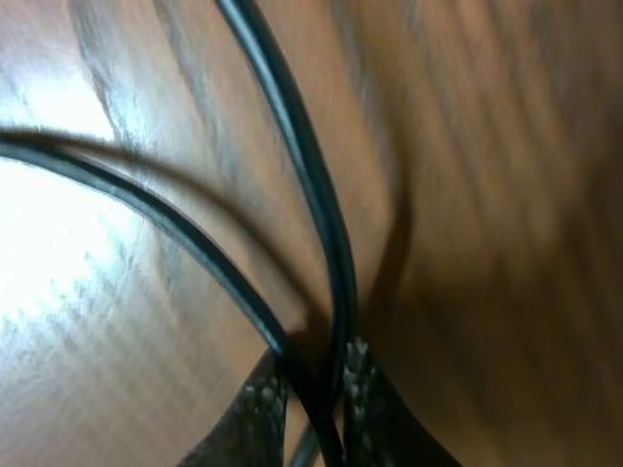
depth at point 121,296: 3.6 in
point 436,256–point 226,171 distance: 1.8 in
d(point 121,296, point 332,131): 2.3 in
point-to-point distance point 395,230–point 49,84: 2.9 in
point 226,171 camera range: 3.3 in
depth at point 436,256: 3.5 in
range to point 49,84: 3.1 in
depth to point 587,105: 3.1 in
